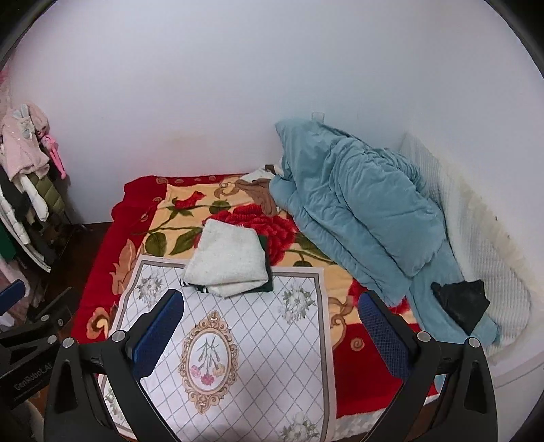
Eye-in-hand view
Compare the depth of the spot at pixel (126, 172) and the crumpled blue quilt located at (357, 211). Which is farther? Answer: the spot at pixel (126, 172)
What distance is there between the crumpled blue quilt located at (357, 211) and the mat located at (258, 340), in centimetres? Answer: about 63.5 cm
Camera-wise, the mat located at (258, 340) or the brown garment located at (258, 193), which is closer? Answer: the mat
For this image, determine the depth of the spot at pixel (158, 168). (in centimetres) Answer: about 128.2 cm
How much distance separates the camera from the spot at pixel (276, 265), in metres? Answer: about 0.896 m
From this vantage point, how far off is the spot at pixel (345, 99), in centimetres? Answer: about 100.7 cm
